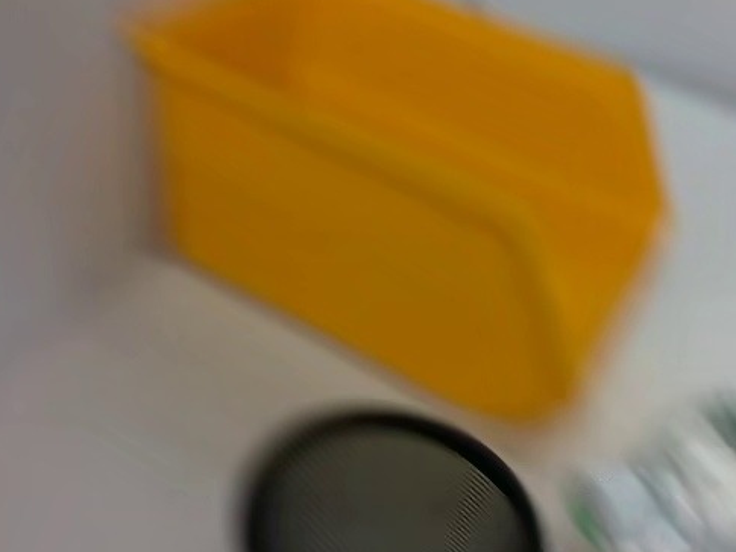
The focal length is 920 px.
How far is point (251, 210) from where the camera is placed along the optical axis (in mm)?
423

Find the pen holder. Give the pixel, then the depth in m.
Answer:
[396,530], 0.290 m

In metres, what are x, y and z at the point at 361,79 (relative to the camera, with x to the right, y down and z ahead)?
(-0.003, -0.108, 0.507)

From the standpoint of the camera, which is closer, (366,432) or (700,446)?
(366,432)

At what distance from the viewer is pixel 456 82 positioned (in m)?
0.482

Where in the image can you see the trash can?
(402, 255)

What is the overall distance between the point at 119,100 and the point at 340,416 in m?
0.199

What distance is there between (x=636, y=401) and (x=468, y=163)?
152 mm

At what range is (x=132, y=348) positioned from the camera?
1.381 ft

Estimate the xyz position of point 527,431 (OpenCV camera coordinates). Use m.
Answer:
(0.072, 0.071, 0.420)

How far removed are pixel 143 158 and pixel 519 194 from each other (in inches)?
7.64

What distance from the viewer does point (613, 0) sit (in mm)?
742

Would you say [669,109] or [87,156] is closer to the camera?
[87,156]

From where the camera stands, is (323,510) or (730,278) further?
(730,278)

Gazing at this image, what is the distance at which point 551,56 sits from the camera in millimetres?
450

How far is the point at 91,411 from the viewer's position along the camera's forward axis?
0.390 m

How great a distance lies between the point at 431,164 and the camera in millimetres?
356

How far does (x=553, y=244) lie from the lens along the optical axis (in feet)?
1.599

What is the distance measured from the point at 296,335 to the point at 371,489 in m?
0.163
